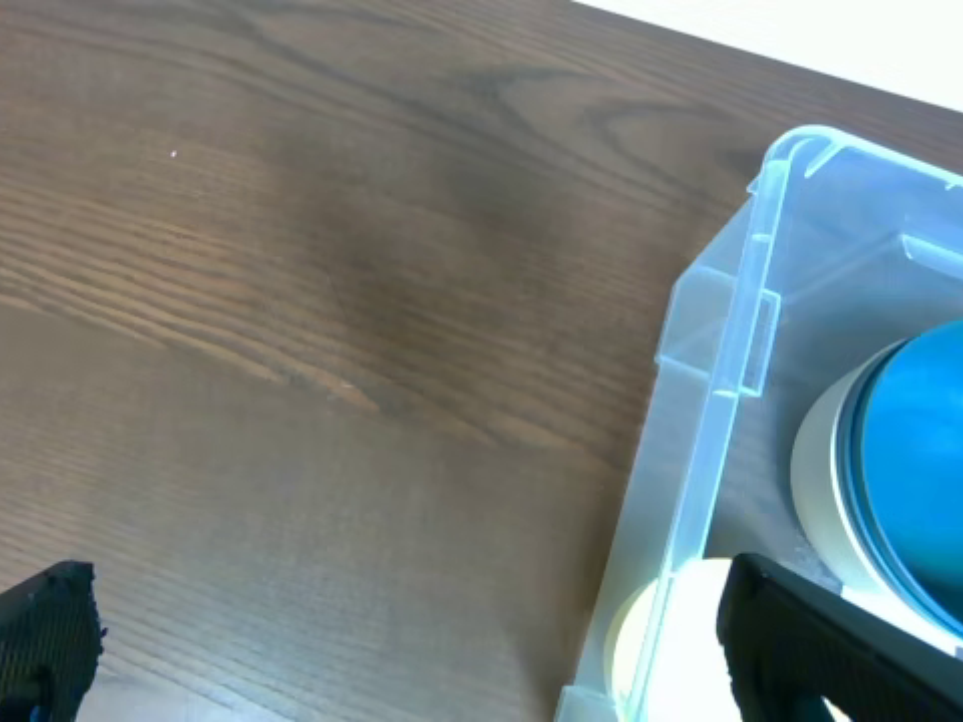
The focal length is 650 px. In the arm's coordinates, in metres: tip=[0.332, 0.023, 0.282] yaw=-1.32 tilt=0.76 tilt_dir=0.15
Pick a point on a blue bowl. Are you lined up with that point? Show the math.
Blue bowl: pixel (941, 432)
Where the gripper would land, going straight down: (343, 569)
Error right in the image ~ 0.348 m
Error up in the image ~ 0.079 m
Image right, in the arm's axes = (cos(yaw), sin(yaw)) = (cos(-1.32), sin(-1.32)) = (0.248, -0.969)
Image up, in the arm's axes = (-sin(yaw), cos(yaw)) = (0.969, 0.248)
Move = error right * image right + error up * image up = 0.348 * (0.248, -0.969) + 0.079 * (0.969, 0.248) = (0.163, -0.318) m
New position = tip + move = (0.332, 0.023) + (0.163, -0.318) = (0.495, -0.295) m
Length of the move = sqrt(0.163**2 + (-0.318)**2) = 0.357 m
Lined up (within 0.02 m)? 0.357 >= 0.02, so no
